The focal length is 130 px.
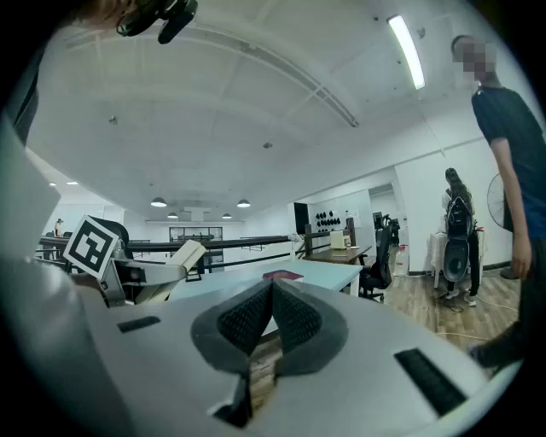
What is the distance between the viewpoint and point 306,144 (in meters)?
3.29

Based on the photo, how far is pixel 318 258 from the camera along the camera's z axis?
4.564 feet

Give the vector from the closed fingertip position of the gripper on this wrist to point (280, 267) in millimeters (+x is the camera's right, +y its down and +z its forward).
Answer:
(82, 419, 1015)

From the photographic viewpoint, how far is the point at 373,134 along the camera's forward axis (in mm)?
2061

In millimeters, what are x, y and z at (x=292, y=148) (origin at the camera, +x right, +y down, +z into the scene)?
(613, -2032, 3630)

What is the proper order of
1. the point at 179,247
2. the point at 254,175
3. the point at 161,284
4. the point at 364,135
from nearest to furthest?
the point at 161,284 → the point at 179,247 → the point at 364,135 → the point at 254,175

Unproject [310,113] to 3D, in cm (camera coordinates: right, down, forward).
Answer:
(85.1, -224.5, 231.1)

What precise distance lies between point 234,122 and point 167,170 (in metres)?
2.90

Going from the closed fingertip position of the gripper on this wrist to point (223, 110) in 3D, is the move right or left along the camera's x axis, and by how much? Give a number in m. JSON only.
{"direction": "left", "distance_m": 0.958}

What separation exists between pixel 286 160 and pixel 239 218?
151.53 inches

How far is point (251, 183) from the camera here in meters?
5.34

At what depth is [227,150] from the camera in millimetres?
3383

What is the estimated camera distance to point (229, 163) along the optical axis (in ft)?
12.93

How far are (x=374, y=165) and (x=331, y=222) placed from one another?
3042 millimetres

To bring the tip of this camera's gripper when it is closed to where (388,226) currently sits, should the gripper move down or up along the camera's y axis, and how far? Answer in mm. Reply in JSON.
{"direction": "down", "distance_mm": 61}

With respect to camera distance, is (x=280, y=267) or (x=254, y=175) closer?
(x=280, y=267)

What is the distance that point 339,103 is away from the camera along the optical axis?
1.84 metres

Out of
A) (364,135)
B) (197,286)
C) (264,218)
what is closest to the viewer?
(197,286)

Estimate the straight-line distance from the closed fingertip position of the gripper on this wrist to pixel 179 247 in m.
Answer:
1.17

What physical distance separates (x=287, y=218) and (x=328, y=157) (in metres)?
2.60

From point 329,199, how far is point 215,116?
4732 mm

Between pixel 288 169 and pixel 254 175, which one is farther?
pixel 254 175

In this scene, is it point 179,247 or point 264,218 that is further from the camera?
point 264,218

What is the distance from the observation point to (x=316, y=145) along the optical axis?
129.81 inches

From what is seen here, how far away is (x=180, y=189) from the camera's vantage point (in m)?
4.79

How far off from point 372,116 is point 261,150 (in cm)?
300.8

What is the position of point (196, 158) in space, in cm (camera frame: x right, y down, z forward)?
(-229.9, -175.3, 341.0)
